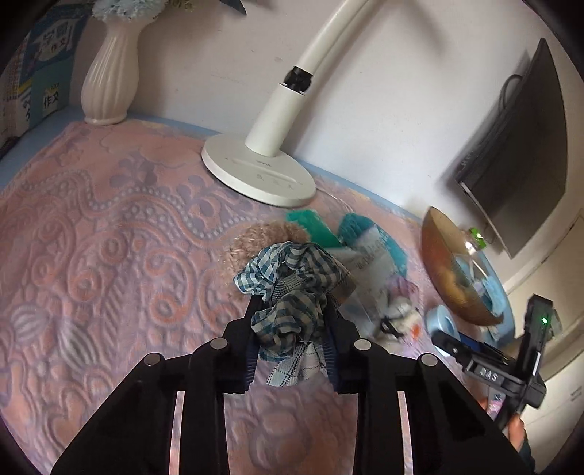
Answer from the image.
Checking: how far is the spot at [164, 364] from my camera right now? Answer in a sentence.
The camera sees the spot at [164, 364] at a depth of 6.4 cm.
Compared with the spot at [277, 413], is the spot at [130, 134] closer to the camera? (yes/no)
no
which of the spot at [396, 189] and the spot at [244, 423] does the camera see from farther away
Answer in a sentence.
Measured from the camera, the farther of the spot at [396, 189] and the spot at [244, 423] is the spot at [396, 189].
What depth does the camera see the spot at [266, 187] at? Answer in a sentence.
Looking through the camera, the spot at [266, 187] is about 23.3 cm away.
What's the camera's distance to the spot at [292, 344]? Answer in a sentence.
In this image, the depth of the spot at [292, 344] is roughly 9.3 cm.
What is the direct line distance between the spot at [292, 344] and the spot at [244, 423]? Answer in a sentence.
Measured in 3D, the distance from the spot at [292, 344] to the spot at [244, 423] is 6.7 cm.
